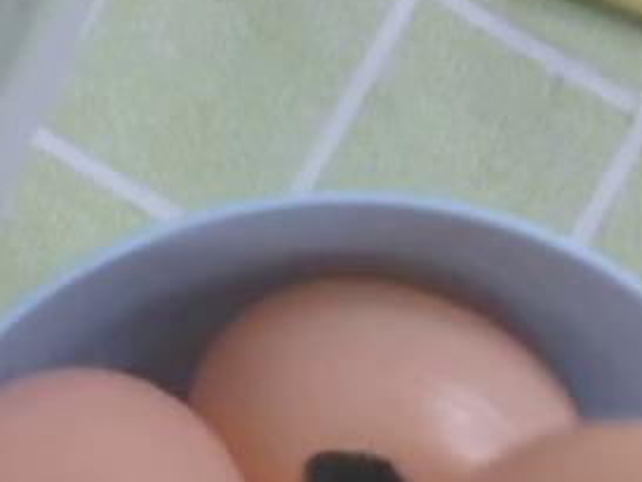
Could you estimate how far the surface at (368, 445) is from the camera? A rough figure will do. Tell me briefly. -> 167 mm.
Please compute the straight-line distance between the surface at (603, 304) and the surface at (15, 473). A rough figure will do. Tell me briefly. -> Approximately 74 mm.
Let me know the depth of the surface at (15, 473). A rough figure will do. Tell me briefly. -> Maybe 145 mm.
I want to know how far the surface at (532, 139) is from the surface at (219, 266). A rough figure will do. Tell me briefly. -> The distance is about 70 mm.
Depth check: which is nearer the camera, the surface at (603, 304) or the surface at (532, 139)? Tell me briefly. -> The surface at (603, 304) sits closer.
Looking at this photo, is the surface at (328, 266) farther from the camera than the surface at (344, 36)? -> Nope.
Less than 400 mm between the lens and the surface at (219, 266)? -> Yep.
